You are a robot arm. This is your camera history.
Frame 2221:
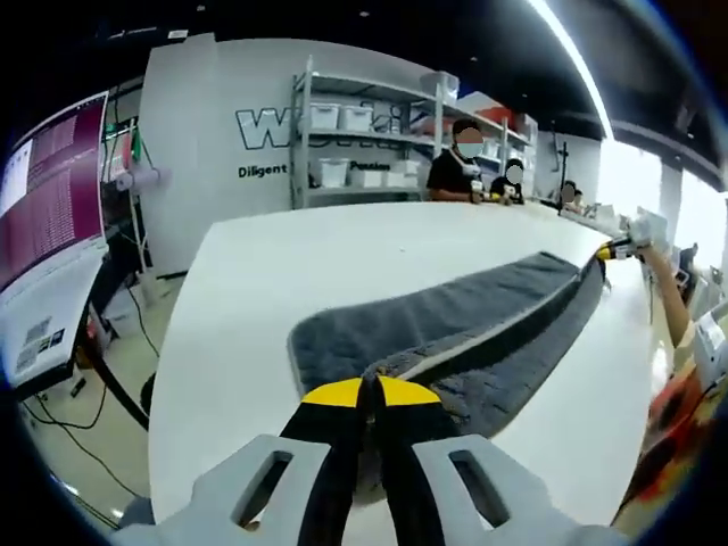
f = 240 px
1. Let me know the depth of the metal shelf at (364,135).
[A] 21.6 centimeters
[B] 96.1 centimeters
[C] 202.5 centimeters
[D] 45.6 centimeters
C
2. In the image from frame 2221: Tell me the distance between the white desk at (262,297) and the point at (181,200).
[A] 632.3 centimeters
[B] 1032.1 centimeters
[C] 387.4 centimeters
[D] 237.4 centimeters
D
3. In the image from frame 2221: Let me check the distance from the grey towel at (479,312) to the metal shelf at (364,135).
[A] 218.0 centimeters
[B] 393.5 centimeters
A
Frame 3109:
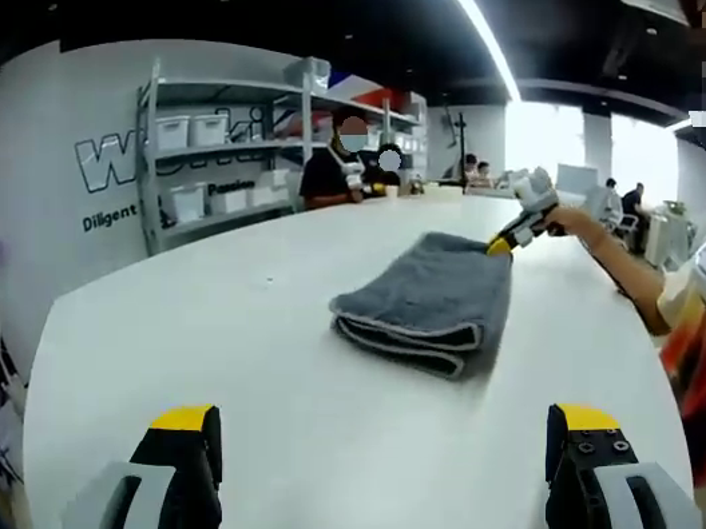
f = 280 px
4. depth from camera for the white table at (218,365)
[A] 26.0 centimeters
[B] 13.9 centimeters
A
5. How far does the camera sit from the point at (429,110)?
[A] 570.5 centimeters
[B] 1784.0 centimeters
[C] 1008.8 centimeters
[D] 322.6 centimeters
A
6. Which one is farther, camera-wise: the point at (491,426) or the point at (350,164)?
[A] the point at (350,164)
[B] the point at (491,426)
A
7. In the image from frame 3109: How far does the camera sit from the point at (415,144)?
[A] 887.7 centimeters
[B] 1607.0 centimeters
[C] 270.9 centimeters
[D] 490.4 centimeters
D
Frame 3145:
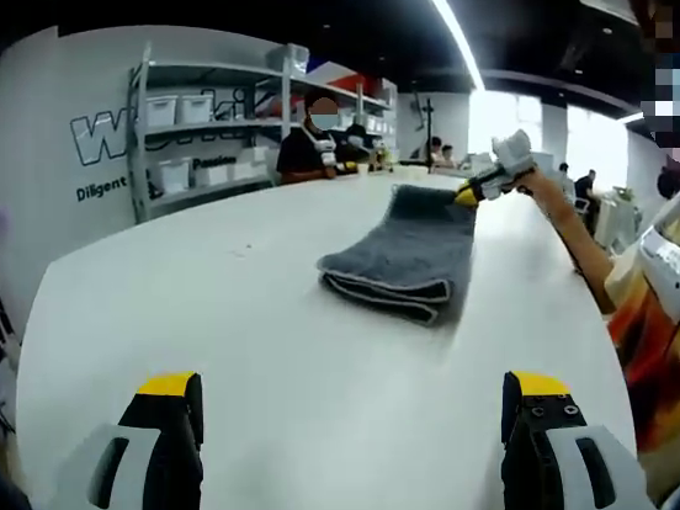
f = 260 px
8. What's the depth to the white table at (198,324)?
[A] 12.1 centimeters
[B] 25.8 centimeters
B
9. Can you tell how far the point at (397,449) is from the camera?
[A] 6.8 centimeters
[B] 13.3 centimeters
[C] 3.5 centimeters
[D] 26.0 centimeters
B
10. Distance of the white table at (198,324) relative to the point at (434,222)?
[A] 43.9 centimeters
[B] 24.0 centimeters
A
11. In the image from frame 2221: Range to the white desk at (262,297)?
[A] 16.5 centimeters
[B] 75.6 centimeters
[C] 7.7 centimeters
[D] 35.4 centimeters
D
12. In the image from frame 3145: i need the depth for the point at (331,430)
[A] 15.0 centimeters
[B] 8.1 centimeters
A
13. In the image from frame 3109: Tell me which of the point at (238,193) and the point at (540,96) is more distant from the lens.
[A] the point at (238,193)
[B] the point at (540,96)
B
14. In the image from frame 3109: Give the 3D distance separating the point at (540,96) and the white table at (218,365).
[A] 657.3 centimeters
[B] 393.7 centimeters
A
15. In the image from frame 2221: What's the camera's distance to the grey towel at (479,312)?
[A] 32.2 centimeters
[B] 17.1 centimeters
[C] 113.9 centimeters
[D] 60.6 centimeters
A
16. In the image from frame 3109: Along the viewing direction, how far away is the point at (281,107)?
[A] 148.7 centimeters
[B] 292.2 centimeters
B
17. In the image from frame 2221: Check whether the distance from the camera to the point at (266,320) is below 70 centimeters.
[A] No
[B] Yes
B
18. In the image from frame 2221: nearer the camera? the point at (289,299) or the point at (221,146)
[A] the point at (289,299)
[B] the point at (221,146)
A
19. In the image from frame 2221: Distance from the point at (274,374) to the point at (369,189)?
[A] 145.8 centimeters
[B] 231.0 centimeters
B
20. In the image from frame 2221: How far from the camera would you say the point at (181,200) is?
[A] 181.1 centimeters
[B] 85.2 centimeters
A
